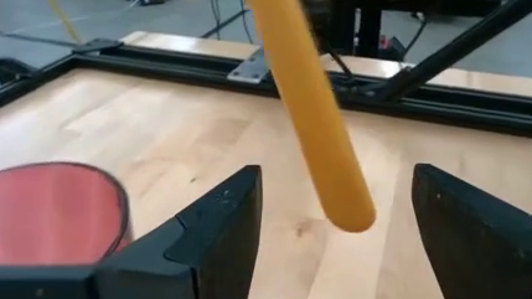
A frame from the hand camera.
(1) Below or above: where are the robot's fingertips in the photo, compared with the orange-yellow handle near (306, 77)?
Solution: below
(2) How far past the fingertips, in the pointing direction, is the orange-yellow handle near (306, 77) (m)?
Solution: approximately 0.009 m
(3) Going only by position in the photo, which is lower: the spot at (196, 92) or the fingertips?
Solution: the fingertips
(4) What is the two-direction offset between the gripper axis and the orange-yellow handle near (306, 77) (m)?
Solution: 0.008 m to the left and 0.029 m up
